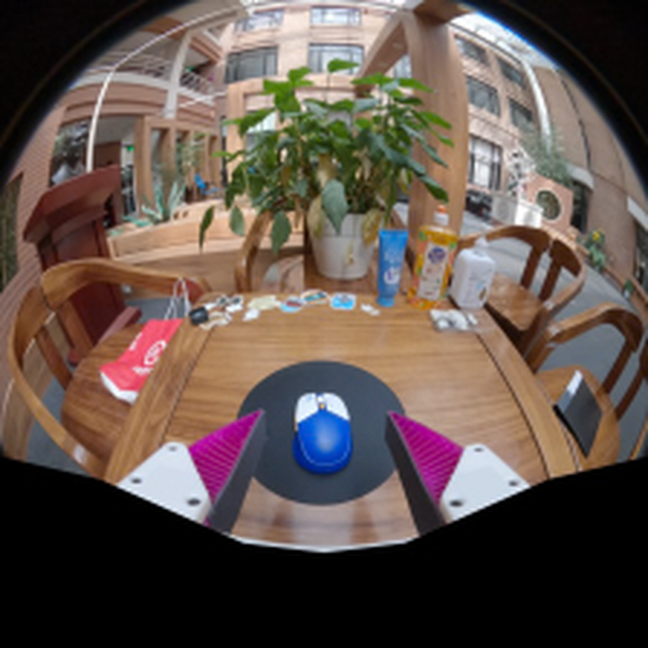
Compared with point 166,146, is point 496,163 closer to the camera?
A: No B: Yes
Answer:
A: No
Which of the two, point 403,403 or point 264,472, is further from the camera?
A: point 264,472 B: point 403,403
Answer:
B: point 403,403
What distance is point 212,256 from the camera at?
A: 2.22m B: 1.43m
Answer:
B: 1.43m
Depth of point 423,189 from the viewer?
A: 1.35m B: 2.96m
Answer:
A: 1.35m
What's the distance from my viewpoint to point 305,305?
A: 0.25m B: 0.52m
Answer:
B: 0.52m
distance point 496,163 and point 305,305
A: 15.29m B: 8.14m C: 4.34m
Answer:
B: 8.14m
How much is the distance from point 212,256 to point 423,189?
A: 1.39m B: 2.77m C: 0.70m
Answer:
A: 1.39m
